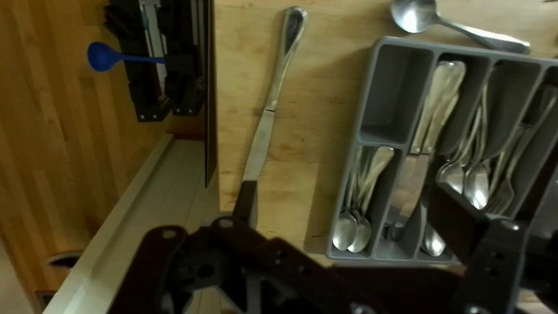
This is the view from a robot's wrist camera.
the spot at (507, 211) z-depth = 44.7cm
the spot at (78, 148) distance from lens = 134.5cm
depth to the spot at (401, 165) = 38.9cm
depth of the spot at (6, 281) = 159.6cm
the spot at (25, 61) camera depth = 118.0cm
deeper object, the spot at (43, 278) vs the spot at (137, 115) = The spot at (43, 278)
